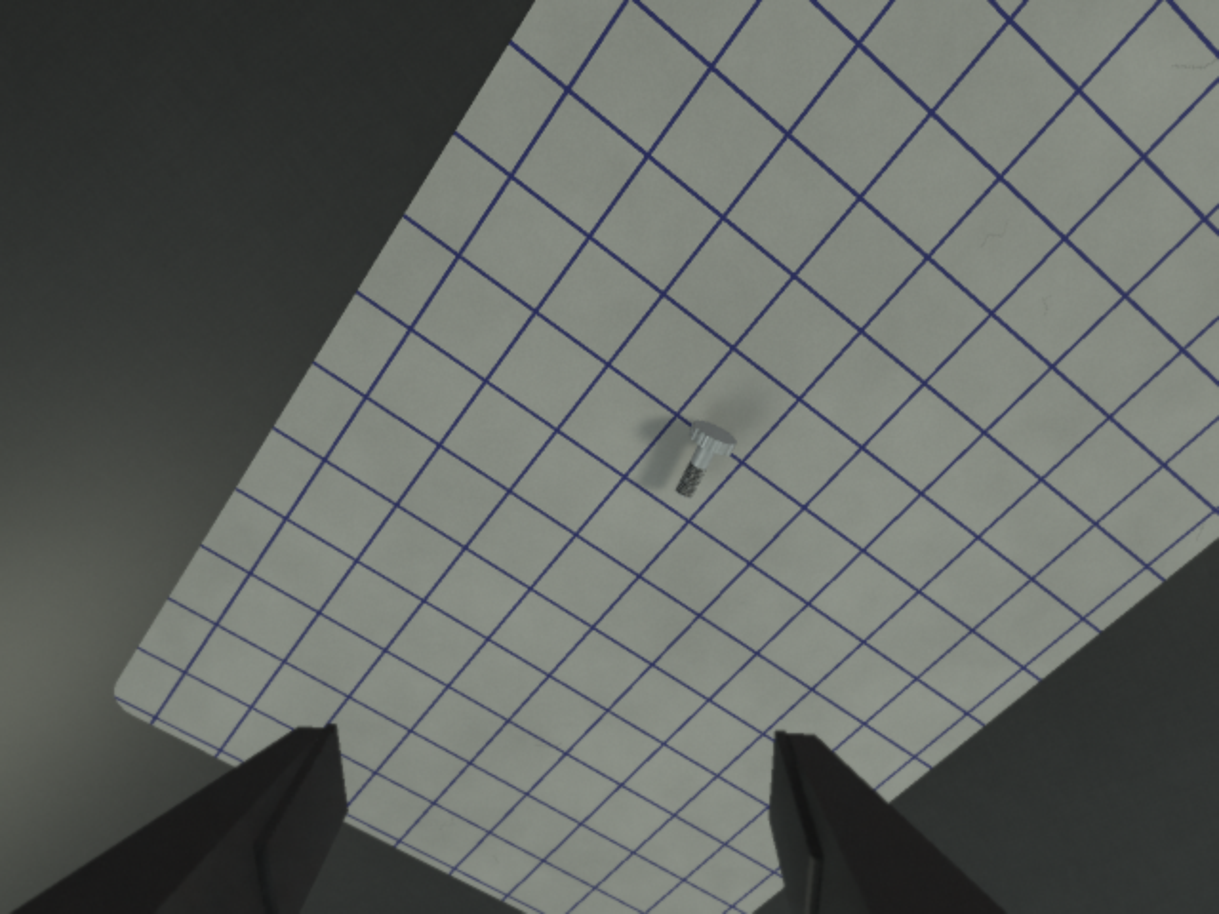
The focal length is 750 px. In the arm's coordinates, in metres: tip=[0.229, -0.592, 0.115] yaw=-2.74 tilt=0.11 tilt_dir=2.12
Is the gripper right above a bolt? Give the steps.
Bolt: pixel (701, 456)
Spot straight below the gripper: (590, 417)
Gap right in the picture ≈ 0.034 m
Gap up in the picture ≈ -0.009 m
Picture right, in the arm's axes = (cos(yaw), sin(yaw)) = (cos(-2.74), sin(-2.74)) = (-0.920, -0.391)
Picture up, in the arm's axes = (-sin(yaw), cos(yaw)) = (0.391, -0.920)
Move = gap right × picture right + gap up × picture up = 0.034 × (-0.920, -0.391) + (-0.009) × (0.391, -0.920) = (-0.035, -0.005) m
New position = tip + move = (0.229, -0.592) + (-0.035, -0.005) = (0.194, -0.597) m
Distance to move = √((-0.035)² + (-0.005)²) = 0.035 m
Lined up (within 0.02 m)? 0.035 ≥ 0.02, so no
